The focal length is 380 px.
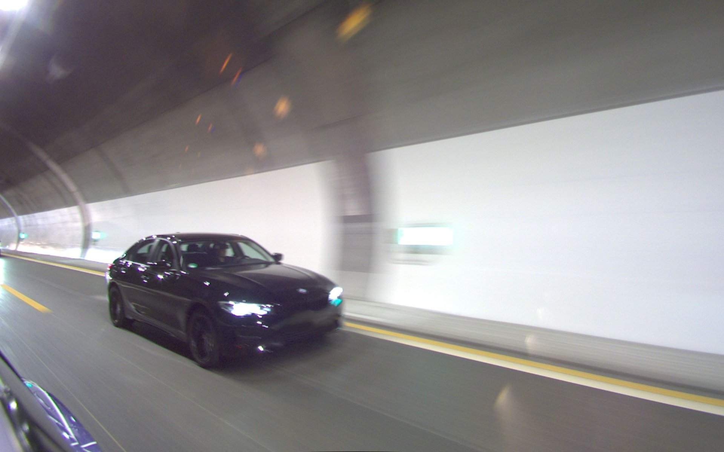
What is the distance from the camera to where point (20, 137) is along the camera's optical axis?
62.1 feet

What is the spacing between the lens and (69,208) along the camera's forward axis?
22.8m

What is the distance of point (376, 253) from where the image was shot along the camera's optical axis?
7.80 m

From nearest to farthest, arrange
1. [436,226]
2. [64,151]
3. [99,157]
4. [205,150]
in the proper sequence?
1. [436,226]
2. [205,150]
3. [99,157]
4. [64,151]

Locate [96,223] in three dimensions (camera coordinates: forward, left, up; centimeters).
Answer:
(2004, 1383, 8)

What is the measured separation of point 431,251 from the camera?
23.1 feet

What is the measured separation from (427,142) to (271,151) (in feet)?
14.6

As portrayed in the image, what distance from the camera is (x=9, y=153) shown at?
22.0m

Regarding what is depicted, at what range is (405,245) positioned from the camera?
7.39 meters

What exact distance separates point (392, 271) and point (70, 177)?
20179 millimetres

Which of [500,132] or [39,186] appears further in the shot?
[39,186]

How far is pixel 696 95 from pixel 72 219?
28226 millimetres

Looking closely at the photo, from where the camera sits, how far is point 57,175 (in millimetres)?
20818

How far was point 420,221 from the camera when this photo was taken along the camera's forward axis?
23.6ft

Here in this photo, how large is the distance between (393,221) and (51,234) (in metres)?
29.3

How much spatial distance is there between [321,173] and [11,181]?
98.6 ft

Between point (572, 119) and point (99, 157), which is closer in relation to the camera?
point (572, 119)

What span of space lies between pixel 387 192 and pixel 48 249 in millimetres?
29581

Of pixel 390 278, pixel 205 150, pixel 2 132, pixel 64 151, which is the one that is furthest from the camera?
pixel 2 132

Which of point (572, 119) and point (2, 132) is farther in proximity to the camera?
point (2, 132)

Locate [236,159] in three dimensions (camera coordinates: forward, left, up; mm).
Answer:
(10562, 3367, 1776)

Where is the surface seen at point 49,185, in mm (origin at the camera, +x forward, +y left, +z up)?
(22909, 18704, 2307)

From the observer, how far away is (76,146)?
54.2 feet
